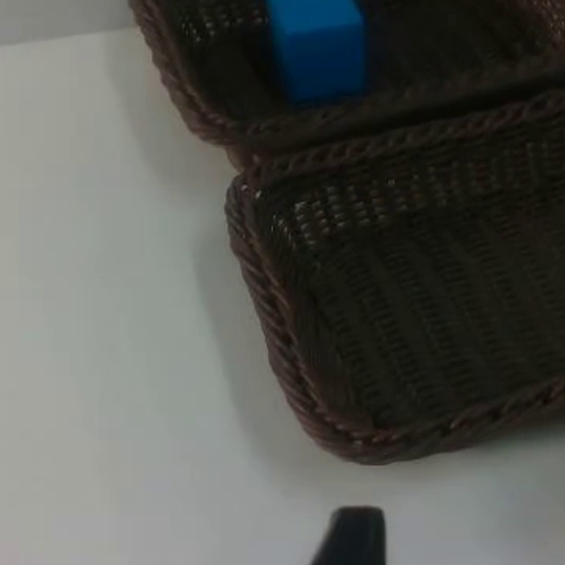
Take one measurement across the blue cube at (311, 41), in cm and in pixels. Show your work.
True span ≈ 5.6 cm
Edges: (273, 47), (364, 33)
Apparent span = √((364 − 273)² + (47 − 33)²) = 92 px
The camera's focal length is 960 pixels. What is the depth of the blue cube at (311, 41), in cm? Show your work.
Distance from the camera = focal length × true span ÷ apparent span = 960 × 5.6 ÷ 92 = 58.4 cm
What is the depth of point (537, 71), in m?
0.560
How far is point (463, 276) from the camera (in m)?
0.533
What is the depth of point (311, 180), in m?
0.522
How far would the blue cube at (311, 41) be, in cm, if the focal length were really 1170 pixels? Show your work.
Distance from the camera = focal length × true span ÷ apparent span = 1170 × 5.6 ÷ 92 = 71.2 cm
